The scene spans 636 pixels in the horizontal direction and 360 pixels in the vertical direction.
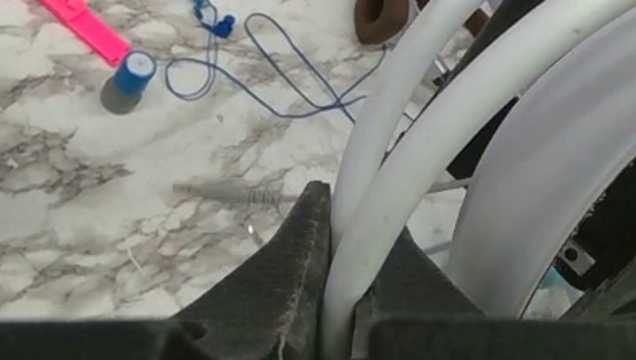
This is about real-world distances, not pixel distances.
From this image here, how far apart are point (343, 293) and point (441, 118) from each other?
2.6 cm

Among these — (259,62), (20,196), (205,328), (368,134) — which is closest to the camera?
(205,328)

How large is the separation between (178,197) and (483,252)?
1.752ft

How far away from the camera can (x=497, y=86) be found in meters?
0.090

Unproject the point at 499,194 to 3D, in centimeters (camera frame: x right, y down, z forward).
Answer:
(3.0, 0.2, 11.5)

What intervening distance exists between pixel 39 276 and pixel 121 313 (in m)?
0.067

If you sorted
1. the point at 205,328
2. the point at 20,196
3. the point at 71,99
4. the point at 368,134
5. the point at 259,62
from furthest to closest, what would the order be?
the point at 259,62
the point at 71,99
the point at 20,196
the point at 368,134
the point at 205,328

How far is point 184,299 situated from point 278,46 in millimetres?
287

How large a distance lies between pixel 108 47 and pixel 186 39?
0.080m

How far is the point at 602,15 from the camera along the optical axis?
8.7cm

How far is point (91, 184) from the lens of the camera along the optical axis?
0.596m

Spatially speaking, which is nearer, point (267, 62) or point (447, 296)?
point (447, 296)

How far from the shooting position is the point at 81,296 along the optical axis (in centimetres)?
56.3

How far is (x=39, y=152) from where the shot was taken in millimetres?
585

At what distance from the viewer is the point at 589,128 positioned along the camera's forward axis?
106 mm

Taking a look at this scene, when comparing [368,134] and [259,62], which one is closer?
[368,134]

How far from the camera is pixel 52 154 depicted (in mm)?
589

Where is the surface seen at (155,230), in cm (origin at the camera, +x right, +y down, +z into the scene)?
(-13.4, 4.0, 60.9)

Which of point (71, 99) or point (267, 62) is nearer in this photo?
point (71, 99)

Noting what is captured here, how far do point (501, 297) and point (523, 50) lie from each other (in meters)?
0.041

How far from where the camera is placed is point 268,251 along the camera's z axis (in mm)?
104

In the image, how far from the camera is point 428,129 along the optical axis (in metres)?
0.094

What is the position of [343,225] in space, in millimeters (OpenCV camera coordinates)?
(4, 7, 112)
